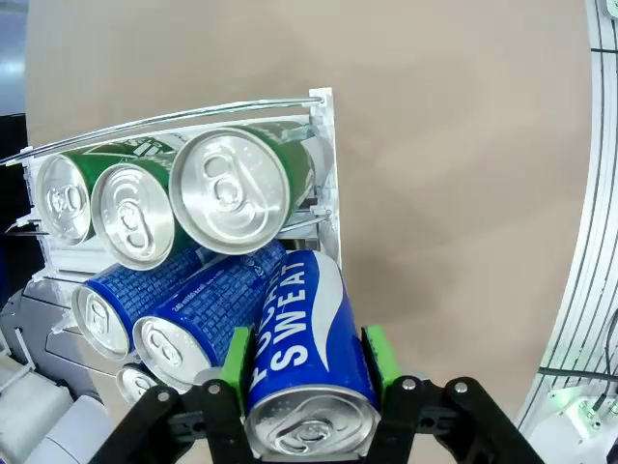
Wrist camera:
depth reading for the blue beverage can @ (308, 387) (centimetres): 10.2
point (241, 394) camera depth (centimetres): 10.8
further back: point (324, 438) or point (276, 269): point (276, 269)
estimated depth of point (255, 122) (centimetres): 24.8
range the blue beverage can @ (308, 387) to point (248, 268) (centimetres): 11.7
